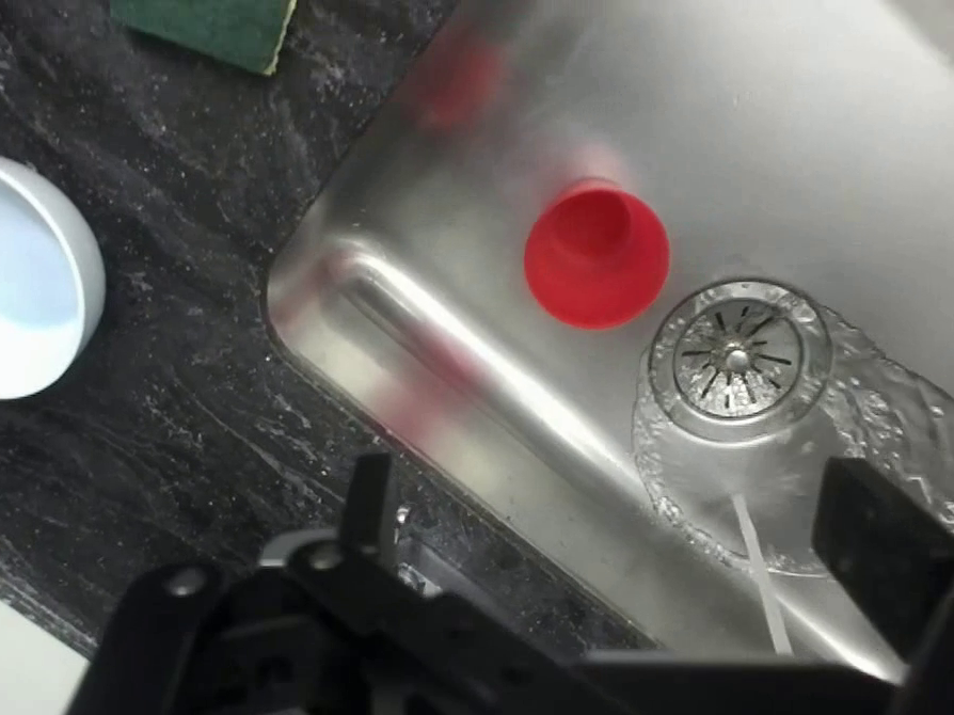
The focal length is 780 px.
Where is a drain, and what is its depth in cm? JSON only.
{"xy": [741, 355], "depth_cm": 53.2}
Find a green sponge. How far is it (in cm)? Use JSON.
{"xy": [234, 33], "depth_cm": 32.3}
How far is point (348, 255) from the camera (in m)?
0.486
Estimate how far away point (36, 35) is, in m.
0.353
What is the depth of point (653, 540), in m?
0.551
